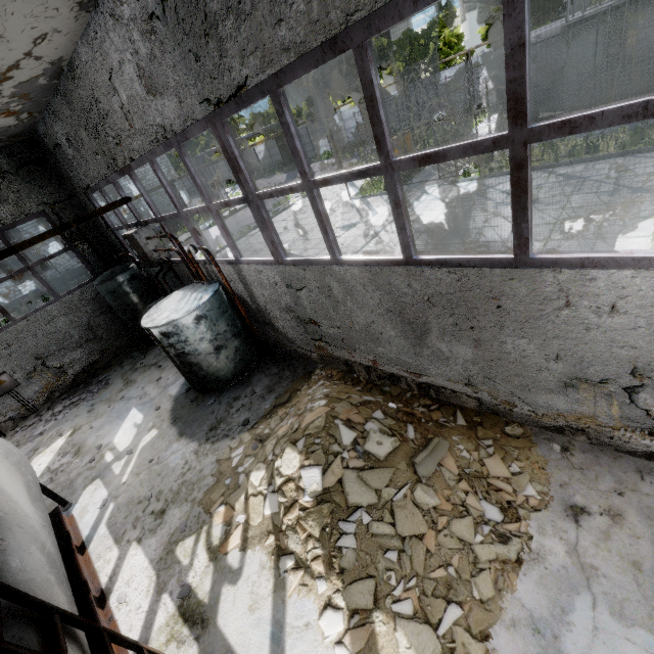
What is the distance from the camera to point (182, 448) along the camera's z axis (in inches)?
272

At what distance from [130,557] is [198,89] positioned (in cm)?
720

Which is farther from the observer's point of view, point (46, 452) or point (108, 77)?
point (46, 452)

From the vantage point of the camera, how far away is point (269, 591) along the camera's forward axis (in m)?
4.19

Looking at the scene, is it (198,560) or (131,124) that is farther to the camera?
(131,124)

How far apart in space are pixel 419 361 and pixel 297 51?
4.33m

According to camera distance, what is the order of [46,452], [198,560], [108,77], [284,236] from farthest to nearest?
[284,236], [46,452], [108,77], [198,560]

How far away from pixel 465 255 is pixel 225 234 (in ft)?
15.6

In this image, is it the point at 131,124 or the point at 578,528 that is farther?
the point at 131,124

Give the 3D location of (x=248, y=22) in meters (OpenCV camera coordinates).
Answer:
(-0.85, -3.29, 3.54)

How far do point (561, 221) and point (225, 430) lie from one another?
33.9 ft

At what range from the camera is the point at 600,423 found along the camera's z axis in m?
3.98

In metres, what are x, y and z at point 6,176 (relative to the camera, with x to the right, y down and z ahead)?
(-9.40, -4.42, 9.59)

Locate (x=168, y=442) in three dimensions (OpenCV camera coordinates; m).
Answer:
(-3.50, 2.56, 7.21)

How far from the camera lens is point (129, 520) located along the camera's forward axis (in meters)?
5.87

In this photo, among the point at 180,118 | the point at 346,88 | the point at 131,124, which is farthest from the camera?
the point at 346,88

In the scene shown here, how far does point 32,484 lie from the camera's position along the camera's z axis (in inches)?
197

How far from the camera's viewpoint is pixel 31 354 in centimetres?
1052

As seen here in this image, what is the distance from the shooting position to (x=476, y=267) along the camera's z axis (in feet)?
12.2

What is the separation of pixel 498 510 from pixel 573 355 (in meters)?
2.08

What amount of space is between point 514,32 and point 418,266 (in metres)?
2.28

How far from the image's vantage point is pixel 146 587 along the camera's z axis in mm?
4789

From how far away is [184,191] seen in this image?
35.9 m
